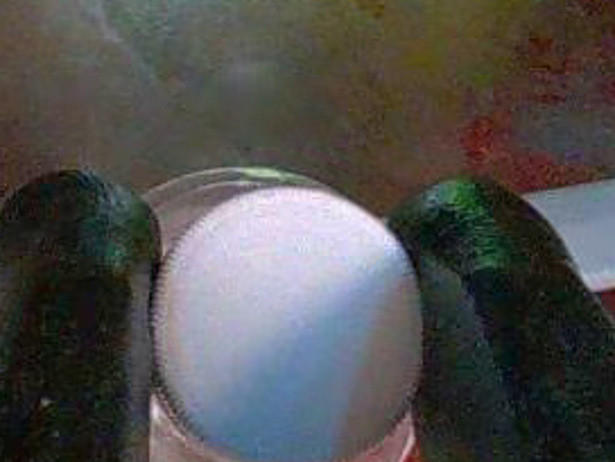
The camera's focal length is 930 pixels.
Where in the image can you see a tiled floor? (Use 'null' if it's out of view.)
null
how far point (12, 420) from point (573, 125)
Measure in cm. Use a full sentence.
The estimated distance from point (573, 125) to point (12, 420) is 37.4 cm.
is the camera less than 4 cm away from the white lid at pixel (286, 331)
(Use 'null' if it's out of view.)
no
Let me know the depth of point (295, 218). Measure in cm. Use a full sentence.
The range from the camera to point (295, 218) is 9.0 cm.
